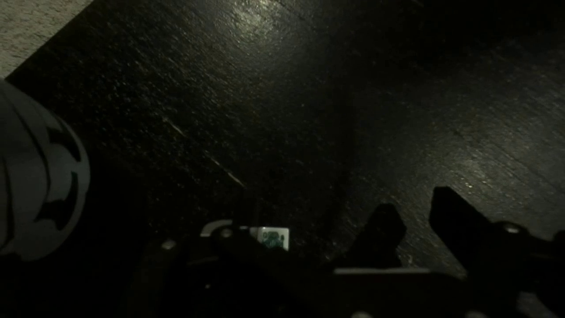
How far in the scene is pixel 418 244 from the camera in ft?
0.57

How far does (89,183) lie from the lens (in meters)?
0.12

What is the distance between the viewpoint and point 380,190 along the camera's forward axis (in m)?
0.18

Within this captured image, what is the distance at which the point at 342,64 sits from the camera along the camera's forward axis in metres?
0.20

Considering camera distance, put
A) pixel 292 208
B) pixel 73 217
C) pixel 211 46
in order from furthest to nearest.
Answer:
pixel 211 46 → pixel 292 208 → pixel 73 217

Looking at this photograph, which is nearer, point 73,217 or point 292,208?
point 73,217

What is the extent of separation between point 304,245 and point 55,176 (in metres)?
0.12

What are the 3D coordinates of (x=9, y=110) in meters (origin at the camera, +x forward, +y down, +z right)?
(0.090, -0.014, -0.077)

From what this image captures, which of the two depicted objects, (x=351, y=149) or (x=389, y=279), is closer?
(x=389, y=279)

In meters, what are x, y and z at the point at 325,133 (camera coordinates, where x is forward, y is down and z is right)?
(0.190, -0.016, 0.024)

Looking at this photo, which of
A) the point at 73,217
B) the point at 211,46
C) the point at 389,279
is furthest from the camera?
the point at 211,46

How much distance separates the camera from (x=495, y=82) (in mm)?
196

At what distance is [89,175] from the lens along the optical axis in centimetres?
12.5

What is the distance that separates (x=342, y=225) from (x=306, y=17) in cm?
13.2

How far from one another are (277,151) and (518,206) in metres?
0.14

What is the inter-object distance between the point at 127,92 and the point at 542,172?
0.25 meters

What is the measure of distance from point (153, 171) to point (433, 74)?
17.6 cm

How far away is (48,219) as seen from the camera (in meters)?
0.10

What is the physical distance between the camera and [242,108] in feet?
0.64

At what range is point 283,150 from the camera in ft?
0.61

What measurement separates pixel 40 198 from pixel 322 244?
126 millimetres

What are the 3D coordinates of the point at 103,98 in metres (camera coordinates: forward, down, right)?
(0.196, -0.038, -0.110)

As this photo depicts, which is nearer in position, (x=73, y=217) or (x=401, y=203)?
(x=73, y=217)
